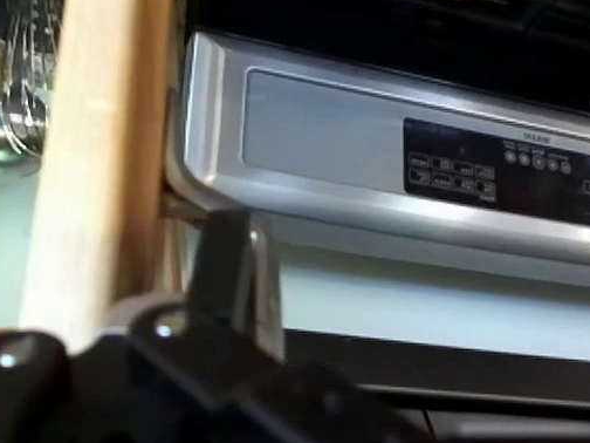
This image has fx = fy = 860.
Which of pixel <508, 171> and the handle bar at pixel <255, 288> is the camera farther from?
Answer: Pixel <508, 171> sits farther back.
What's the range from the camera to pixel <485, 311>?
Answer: 93.2 centimeters from the camera.
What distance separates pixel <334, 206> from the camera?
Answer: Depth: 78.7 centimeters.
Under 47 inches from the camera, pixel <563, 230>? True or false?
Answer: true
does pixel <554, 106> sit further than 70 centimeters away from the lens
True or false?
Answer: true
